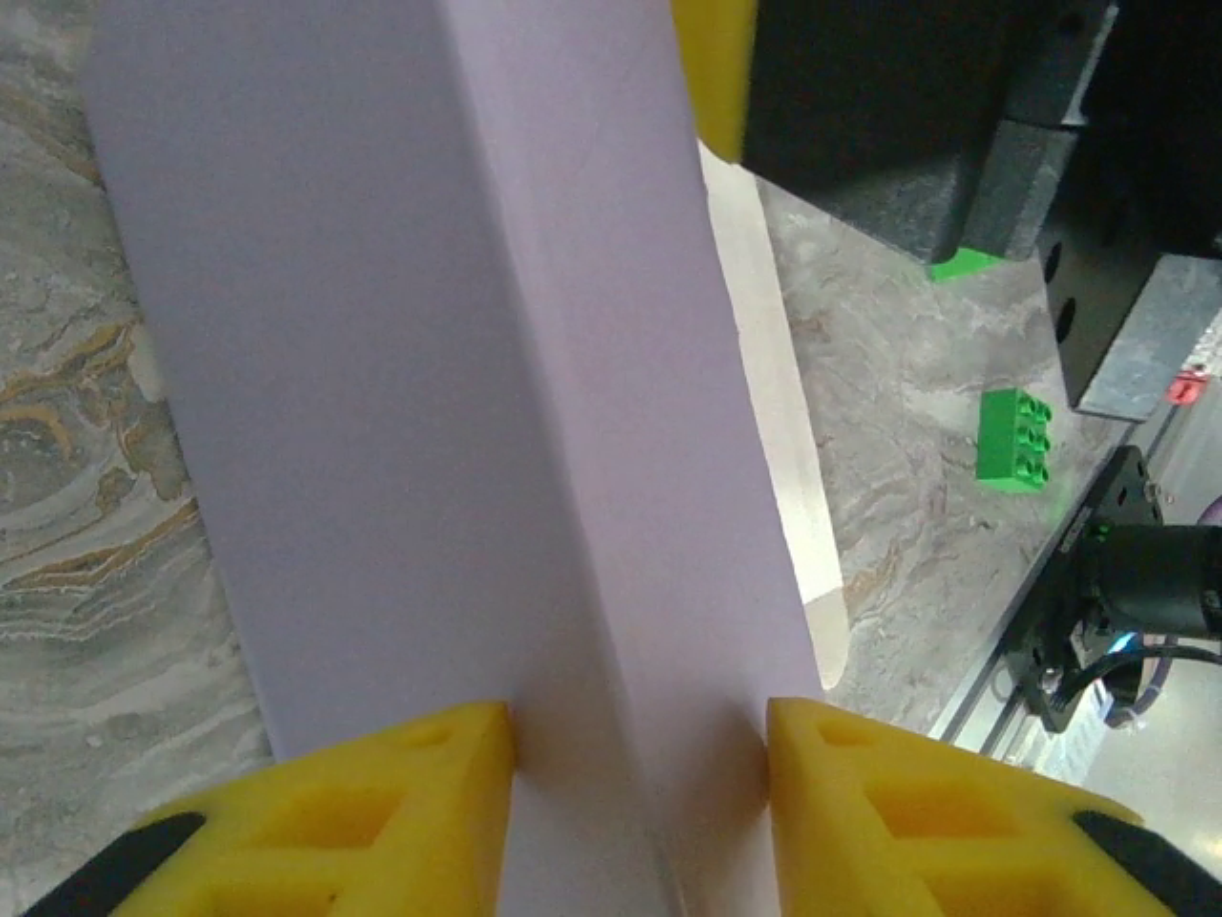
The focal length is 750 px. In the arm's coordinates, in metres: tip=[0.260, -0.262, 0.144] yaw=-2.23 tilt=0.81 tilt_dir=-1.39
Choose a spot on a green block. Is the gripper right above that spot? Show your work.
Green block: at (1012, 440)
Spot straight below the gripper: (630, 741)
Error right in the picture ≈ 0.320 m
Error up in the picture ≈ 0.080 m
Picture right, in the arm's axes = (cos(yaw), sin(yaw)) = (cos(-2.23), sin(-2.23)) = (-0.612, -0.790)
Picture up, in the arm's axes = (-sin(yaw), cos(yaw)) = (0.790, -0.612)
Move = error right × picture right + error up × picture up = 0.320 × (-0.612, -0.790) + 0.080 × (0.790, -0.612) = (-0.133, -0.302) m
Target = tip + move = (0.260, -0.262) + (-0.133, -0.302) = (0.127, -0.564) m
Length of the move = √((-0.133)² + (-0.302)²) = 0.330 m
Lined up (within 0.02 m)? 0.330 ≥ 0.02, so no
